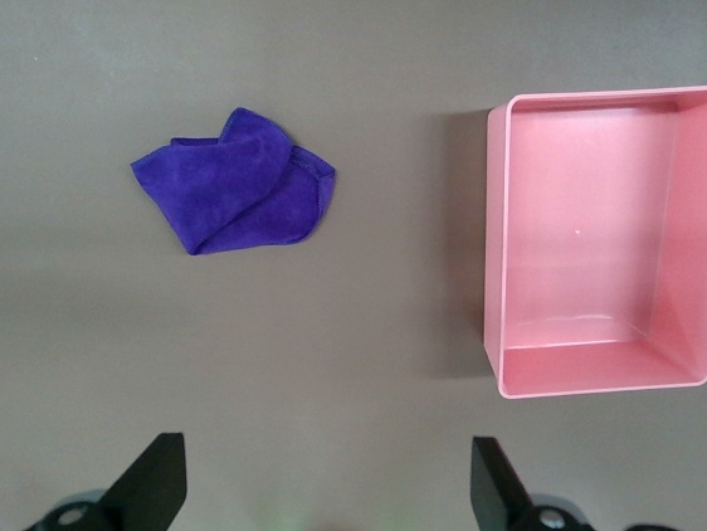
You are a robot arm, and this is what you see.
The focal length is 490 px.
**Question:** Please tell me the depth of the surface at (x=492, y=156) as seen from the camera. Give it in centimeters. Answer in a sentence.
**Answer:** That's 53 cm.

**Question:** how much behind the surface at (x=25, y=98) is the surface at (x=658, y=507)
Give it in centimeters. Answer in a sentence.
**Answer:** Depth difference is 16 cm.

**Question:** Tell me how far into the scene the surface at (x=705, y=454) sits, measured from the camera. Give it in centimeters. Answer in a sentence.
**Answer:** The camera is 68 cm from the surface at (x=705, y=454).

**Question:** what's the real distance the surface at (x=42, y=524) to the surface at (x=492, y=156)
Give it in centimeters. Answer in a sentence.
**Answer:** I get 51 cm.

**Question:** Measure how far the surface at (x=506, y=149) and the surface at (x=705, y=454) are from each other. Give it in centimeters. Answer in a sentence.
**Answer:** I'd say 56 cm.

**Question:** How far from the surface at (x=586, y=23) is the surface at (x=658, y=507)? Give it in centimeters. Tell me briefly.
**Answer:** About 68 cm.

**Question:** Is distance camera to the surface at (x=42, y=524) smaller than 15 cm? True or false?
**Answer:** true

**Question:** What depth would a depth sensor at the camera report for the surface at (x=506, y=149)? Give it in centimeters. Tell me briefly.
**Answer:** Roughly 47 cm.

